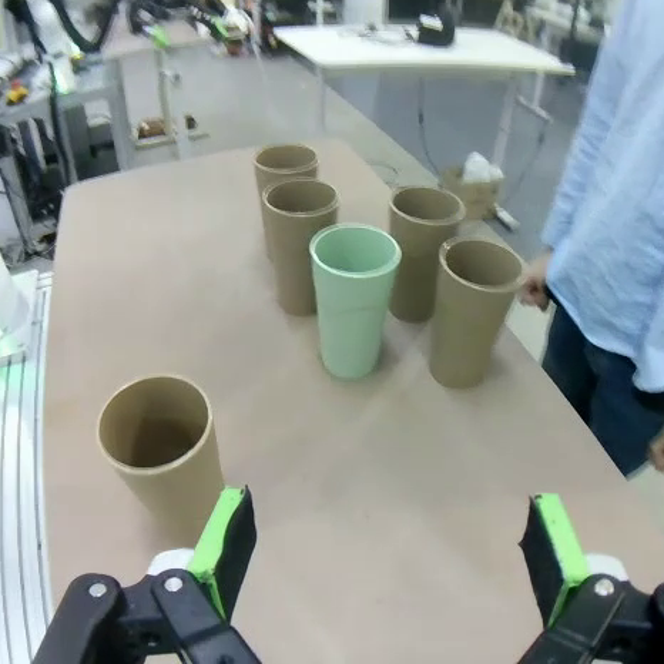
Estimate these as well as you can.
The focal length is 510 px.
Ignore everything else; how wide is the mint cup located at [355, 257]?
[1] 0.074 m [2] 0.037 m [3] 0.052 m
1
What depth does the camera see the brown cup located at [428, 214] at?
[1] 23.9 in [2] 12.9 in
1
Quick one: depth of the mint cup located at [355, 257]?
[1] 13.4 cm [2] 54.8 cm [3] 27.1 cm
2
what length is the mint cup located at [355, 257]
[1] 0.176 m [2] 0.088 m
1
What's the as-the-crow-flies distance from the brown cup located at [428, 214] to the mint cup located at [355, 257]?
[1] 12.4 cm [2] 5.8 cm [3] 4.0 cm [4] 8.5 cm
1
